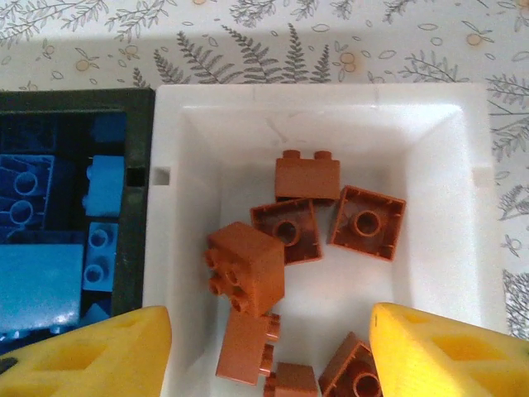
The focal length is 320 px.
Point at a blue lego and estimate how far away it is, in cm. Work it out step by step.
Location: (41, 277)
Edge pixels: (41, 244), (41, 328)
Size in pixels = 328 - 244 = 84 px
Actual size ~ 3.8 cm
Depth = focal length * actual size / size in pixels = 320 * 3.8 / 84 = 14.5 cm
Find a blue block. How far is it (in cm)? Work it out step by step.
Location: (105, 174)
Edge pixels: (100, 216), (108, 156)
Size in pixels = sqrt((108 - 100)**2 + (216 - 156)**2) = 61 px
Actual size ~ 3.0 cm
Depth = focal length * actual size / size in pixels = 320 * 3.0 / 61 = 15.7 cm
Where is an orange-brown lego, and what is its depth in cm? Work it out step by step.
Location: (368, 222)
Edge pixels: (337, 213), (399, 231)
Size in pixels = sqrt((399 - 337)**2 + (231 - 213)**2) = 65 px
Actual size ~ 3.2 cm
Depth = focal length * actual size / size in pixels = 320 * 3.2 / 65 = 15.8 cm
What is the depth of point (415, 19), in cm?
20.3
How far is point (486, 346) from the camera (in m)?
0.067
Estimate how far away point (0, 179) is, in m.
0.174
